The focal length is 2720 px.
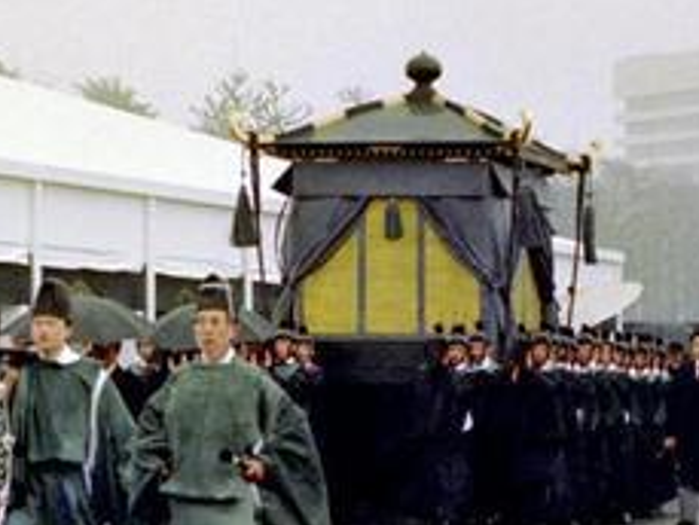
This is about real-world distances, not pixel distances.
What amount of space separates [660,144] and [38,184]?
7201mm

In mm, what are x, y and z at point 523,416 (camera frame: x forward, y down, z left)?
(23060, 1299, -1462)

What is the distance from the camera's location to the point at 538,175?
2572 centimetres

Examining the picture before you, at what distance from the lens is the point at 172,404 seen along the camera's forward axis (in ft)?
39.9

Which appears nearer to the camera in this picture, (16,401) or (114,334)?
(16,401)

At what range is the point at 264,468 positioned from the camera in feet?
38.9

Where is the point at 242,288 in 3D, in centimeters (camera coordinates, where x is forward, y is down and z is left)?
(3626, 35, 142)

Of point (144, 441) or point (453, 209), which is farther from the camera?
point (453, 209)

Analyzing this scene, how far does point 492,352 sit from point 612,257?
2561cm

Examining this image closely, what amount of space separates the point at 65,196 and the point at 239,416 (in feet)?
65.1

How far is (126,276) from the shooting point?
1302 inches

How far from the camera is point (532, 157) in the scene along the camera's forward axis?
24.9 meters

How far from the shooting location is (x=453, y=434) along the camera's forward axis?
75.8 feet

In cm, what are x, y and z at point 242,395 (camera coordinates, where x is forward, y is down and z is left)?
(1209, 59, 47)

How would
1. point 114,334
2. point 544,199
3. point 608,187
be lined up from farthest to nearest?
point 608,187 → point 544,199 → point 114,334

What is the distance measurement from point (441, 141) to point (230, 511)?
1216cm

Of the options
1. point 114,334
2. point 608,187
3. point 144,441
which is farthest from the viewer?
point 608,187

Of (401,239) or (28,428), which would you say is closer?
(28,428)

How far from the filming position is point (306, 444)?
40.9 feet

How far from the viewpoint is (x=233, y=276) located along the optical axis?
3607 cm

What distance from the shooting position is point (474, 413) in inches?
910

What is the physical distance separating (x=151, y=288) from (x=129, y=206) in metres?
1.04

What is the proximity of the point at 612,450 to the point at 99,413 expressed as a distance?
12694mm
